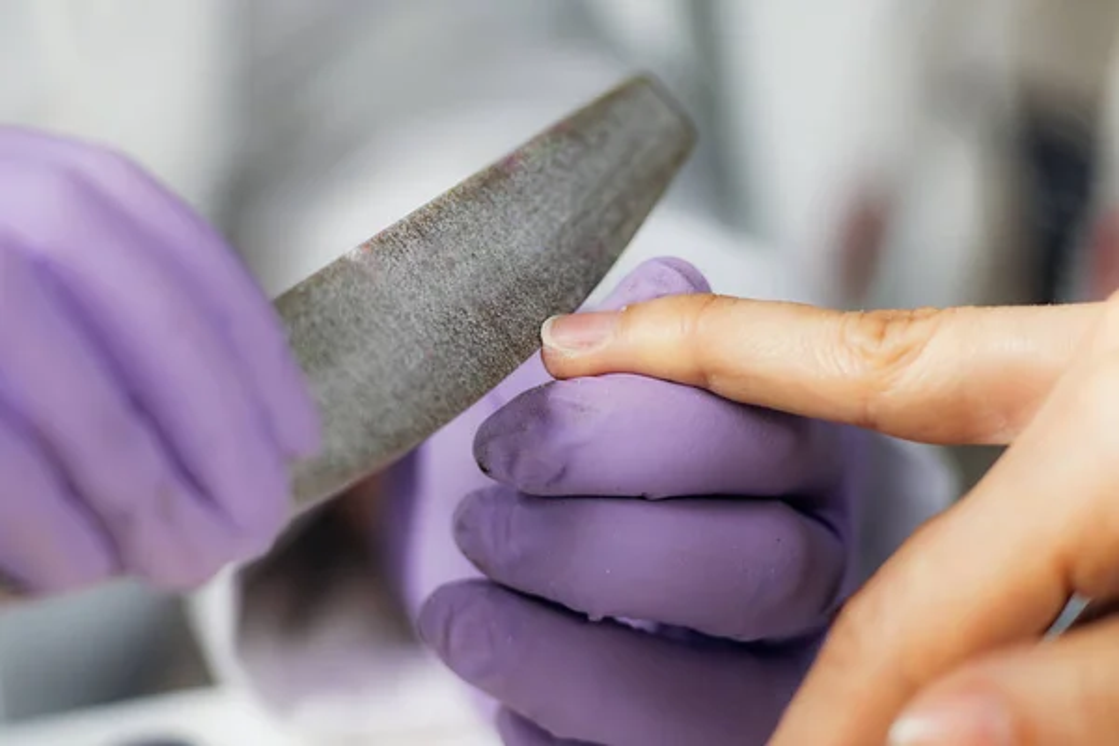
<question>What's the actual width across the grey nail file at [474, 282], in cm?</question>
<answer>Probably around 2.8 centimeters.</answer>
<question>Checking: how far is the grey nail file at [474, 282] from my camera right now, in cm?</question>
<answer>Estimated at 24.5 centimeters.</answer>
